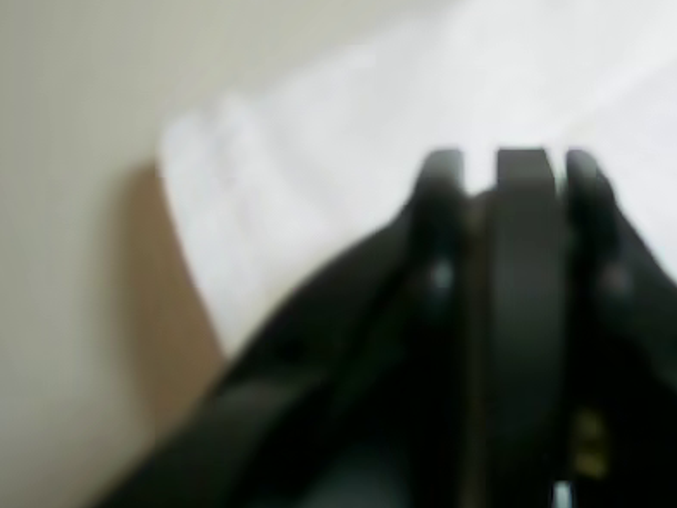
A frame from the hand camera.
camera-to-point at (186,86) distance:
20.5 cm
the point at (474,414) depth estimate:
9.9 cm
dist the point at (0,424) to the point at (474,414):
14.7 cm
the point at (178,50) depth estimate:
20.6 cm
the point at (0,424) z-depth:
21.7 cm
